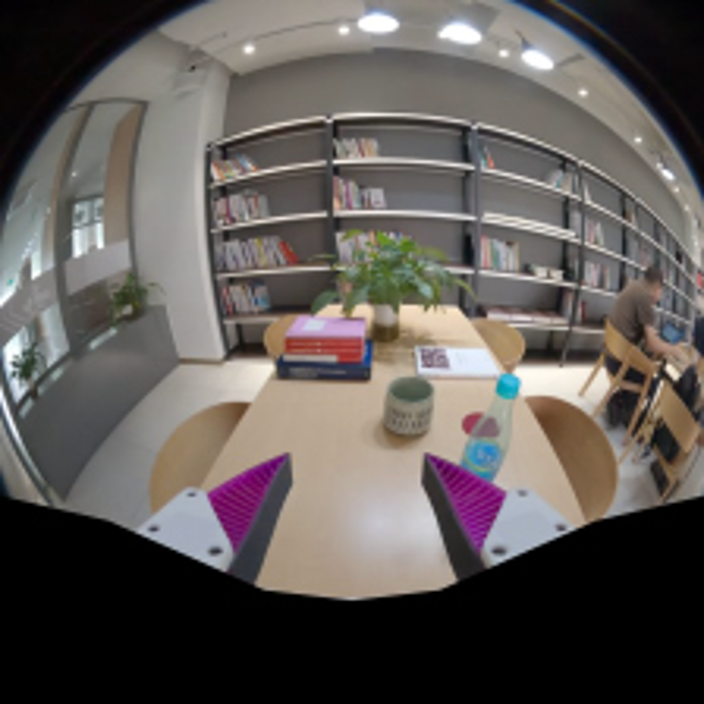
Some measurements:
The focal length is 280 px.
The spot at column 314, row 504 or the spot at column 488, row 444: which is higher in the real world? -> The spot at column 488, row 444
